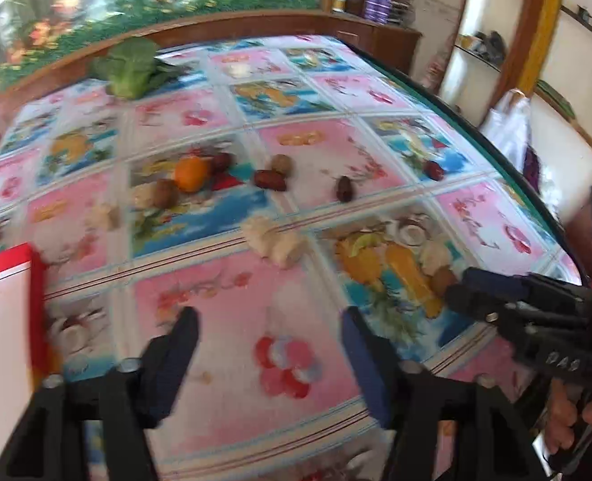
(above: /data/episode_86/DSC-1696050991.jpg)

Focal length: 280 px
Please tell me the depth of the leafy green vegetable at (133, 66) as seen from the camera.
roughly 298 millimetres
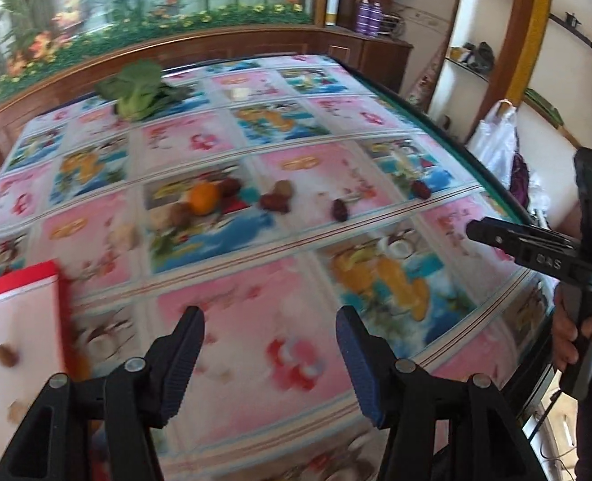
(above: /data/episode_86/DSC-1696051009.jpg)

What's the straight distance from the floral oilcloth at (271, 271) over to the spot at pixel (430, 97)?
roughly 1420 millimetres
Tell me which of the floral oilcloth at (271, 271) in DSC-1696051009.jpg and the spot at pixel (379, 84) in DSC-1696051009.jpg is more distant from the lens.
the spot at pixel (379, 84) in DSC-1696051009.jpg
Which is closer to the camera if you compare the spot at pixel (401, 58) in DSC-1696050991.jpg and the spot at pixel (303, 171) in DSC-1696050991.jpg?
the spot at pixel (303, 171) in DSC-1696050991.jpg
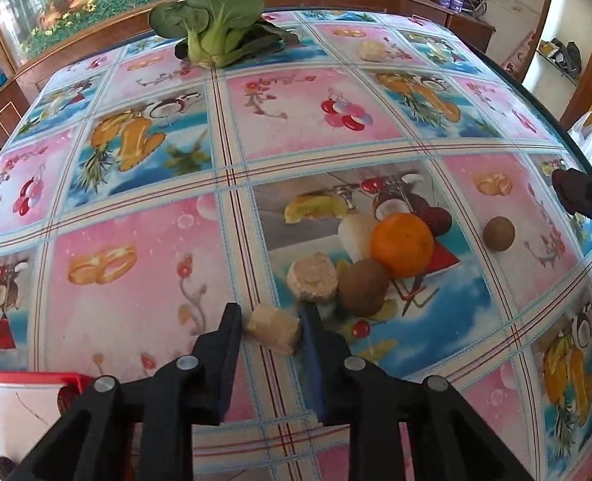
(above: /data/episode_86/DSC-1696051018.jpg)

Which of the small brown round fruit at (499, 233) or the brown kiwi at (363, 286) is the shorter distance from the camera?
the brown kiwi
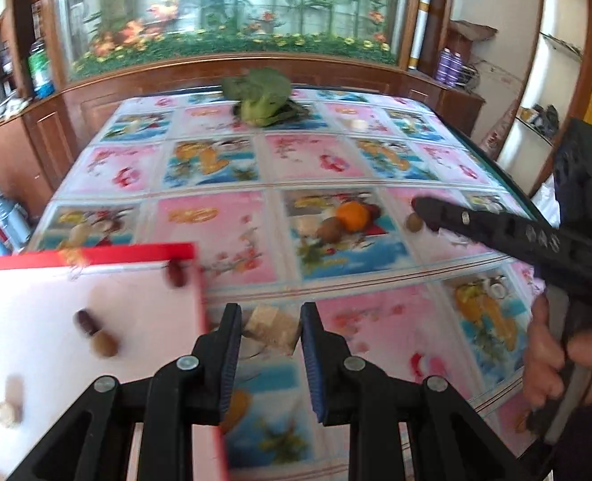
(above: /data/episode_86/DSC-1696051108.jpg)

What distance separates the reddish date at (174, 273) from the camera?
roughly 211 millimetres
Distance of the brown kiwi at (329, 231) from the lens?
roughly 266 millimetres
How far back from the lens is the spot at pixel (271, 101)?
roughly 411 millimetres
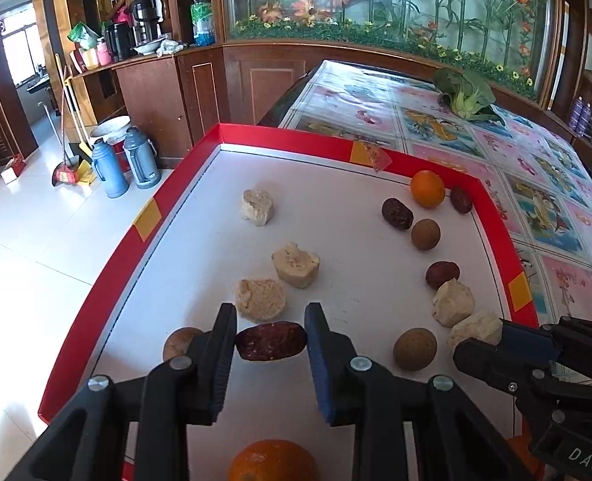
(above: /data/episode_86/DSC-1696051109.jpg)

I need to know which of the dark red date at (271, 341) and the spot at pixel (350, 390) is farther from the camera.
the dark red date at (271, 341)
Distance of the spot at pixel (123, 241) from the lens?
roughly 135 millimetres
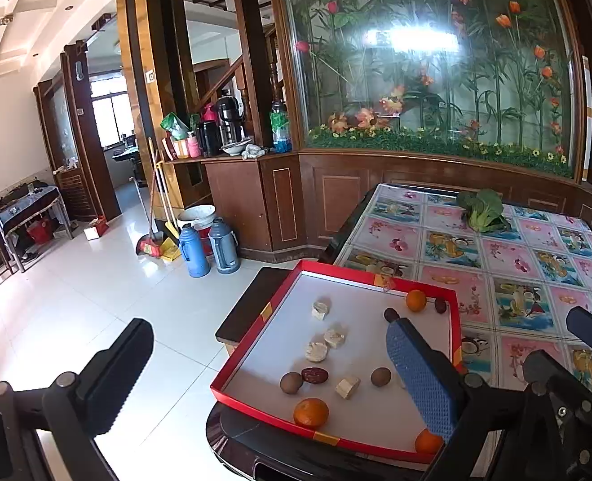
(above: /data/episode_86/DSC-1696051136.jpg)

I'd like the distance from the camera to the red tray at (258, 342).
roughly 337 millimetres
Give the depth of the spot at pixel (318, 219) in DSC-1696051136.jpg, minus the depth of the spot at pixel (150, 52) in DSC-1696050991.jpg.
1439 millimetres
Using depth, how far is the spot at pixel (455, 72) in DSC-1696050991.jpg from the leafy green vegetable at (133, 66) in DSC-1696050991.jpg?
roughly 1385 millimetres
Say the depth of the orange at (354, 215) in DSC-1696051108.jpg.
roughly 273 millimetres
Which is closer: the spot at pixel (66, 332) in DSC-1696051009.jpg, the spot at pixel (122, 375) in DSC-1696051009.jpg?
the spot at pixel (122, 375) in DSC-1696051009.jpg
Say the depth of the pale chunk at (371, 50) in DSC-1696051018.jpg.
roughly 284 millimetres
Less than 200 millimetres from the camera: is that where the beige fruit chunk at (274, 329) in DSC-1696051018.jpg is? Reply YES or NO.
YES
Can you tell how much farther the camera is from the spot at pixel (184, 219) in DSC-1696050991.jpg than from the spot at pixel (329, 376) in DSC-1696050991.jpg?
roughly 58 millimetres
